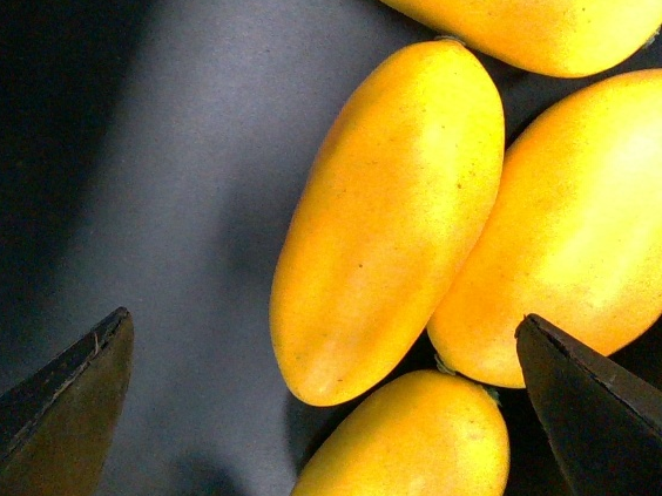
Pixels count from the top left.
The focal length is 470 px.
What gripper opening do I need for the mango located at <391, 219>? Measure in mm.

49 mm

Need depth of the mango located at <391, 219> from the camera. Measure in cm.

12.1 cm

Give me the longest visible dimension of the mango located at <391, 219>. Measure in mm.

111 mm

